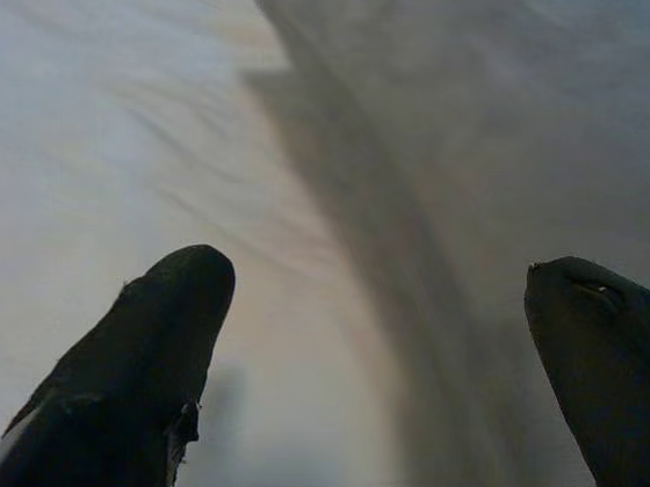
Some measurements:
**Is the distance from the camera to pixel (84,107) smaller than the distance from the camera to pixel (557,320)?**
no

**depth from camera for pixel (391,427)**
roughly 0.215 meters

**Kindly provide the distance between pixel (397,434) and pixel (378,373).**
roughly 0.029 meters

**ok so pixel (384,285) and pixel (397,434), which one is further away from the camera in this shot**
pixel (384,285)

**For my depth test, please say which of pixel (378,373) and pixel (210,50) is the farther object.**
pixel (210,50)

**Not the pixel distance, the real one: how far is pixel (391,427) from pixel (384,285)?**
roughly 0.070 meters

